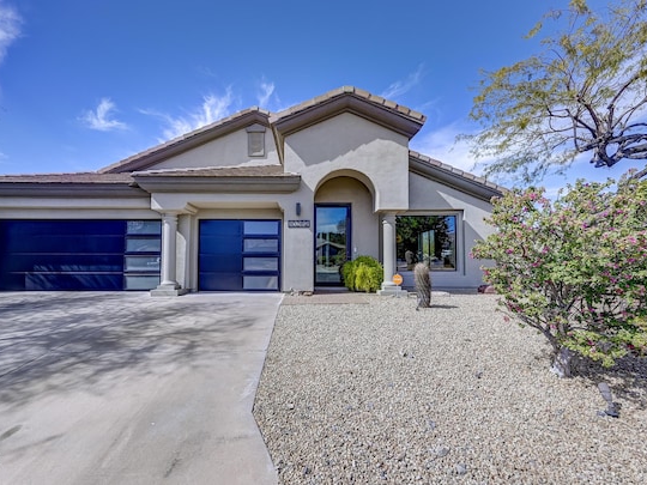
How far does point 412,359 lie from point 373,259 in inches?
244

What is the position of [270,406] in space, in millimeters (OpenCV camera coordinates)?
(-537, 1601, 2862)

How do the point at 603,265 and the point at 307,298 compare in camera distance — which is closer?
the point at 603,265

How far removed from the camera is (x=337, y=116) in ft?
31.2

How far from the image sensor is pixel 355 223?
425 inches

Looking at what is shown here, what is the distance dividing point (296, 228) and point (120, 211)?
6130mm

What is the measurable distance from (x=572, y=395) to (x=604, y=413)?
30 centimetres

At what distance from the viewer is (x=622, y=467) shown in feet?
7.61

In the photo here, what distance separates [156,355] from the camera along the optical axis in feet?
13.4

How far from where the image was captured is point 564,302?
3.66 meters

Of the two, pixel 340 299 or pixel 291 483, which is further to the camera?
pixel 340 299

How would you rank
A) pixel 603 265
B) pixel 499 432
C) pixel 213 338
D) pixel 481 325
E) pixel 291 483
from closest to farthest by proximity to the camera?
pixel 291 483, pixel 499 432, pixel 603 265, pixel 213 338, pixel 481 325

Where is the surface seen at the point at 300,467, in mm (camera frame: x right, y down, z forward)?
(-179, 1597, 2098)

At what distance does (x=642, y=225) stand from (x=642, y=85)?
11.8 m

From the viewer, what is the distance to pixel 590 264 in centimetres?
325

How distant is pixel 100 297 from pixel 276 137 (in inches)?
293

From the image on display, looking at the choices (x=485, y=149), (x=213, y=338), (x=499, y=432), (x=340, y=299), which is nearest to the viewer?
(x=499, y=432)

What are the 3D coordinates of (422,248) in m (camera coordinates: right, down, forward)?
(3.54, 0.22, 11.21)

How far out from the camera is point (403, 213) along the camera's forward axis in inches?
434

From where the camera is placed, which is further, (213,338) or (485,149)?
(485,149)

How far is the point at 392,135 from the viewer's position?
9614 millimetres

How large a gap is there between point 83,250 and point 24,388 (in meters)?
8.29

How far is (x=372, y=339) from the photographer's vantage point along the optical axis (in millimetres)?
4956
